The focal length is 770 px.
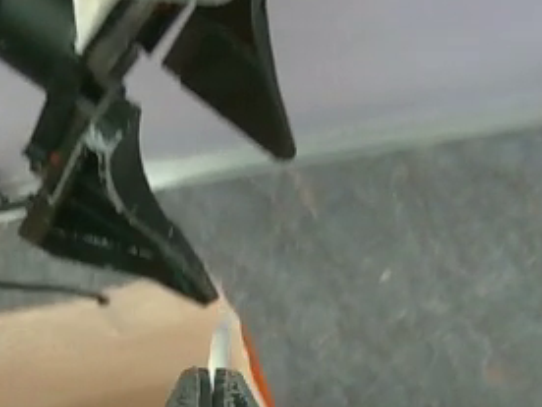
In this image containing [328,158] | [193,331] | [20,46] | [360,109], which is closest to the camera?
[20,46]

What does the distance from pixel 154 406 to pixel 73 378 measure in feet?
0.226

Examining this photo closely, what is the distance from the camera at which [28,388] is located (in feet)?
1.442

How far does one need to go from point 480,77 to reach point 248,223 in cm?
30.5

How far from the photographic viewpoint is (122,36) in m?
0.267

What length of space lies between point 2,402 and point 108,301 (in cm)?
11.3

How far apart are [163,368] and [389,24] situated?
1.491 ft

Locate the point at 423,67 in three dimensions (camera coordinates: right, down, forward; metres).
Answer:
(0.157, -0.138, 0.825)

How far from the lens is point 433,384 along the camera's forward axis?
63.1cm

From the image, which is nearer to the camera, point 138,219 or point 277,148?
point 138,219

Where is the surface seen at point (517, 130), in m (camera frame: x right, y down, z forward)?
(0.248, -0.071, 0.801)

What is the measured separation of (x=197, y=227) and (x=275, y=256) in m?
0.085

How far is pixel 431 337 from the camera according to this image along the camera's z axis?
2.163ft

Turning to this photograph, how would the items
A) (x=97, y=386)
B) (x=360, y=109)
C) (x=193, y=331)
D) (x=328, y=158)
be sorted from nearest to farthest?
(x=193, y=331)
(x=97, y=386)
(x=328, y=158)
(x=360, y=109)

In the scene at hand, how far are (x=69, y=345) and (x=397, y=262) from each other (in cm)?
37.2

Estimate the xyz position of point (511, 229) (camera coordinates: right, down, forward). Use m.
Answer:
(0.222, 0.025, 0.725)

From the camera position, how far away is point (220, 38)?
0.343m

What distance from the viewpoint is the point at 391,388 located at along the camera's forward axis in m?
0.631

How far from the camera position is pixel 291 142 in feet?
1.253

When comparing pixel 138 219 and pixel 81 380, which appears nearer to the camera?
pixel 138 219

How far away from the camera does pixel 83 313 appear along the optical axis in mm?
392

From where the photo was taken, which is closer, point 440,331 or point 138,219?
point 138,219

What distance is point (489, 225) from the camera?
0.730 metres
